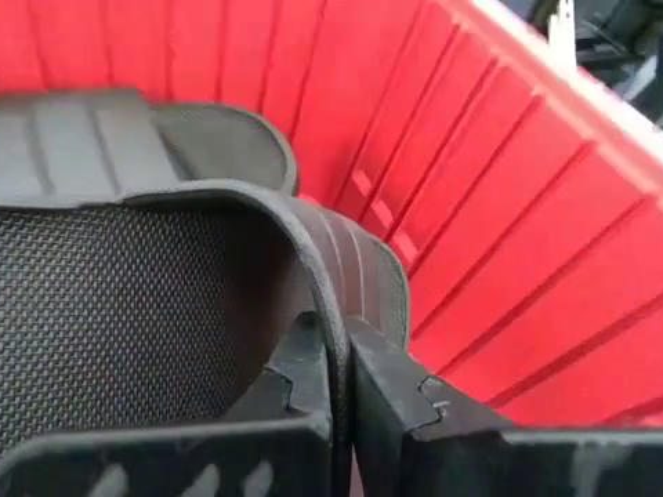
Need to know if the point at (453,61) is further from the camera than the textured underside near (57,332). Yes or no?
yes

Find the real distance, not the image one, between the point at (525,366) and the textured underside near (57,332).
approx. 22.6 centimetres

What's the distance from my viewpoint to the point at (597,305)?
approx. 20.8 centimetres

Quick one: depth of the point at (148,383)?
approx. 14.2 centimetres

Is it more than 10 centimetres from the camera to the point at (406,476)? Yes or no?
no

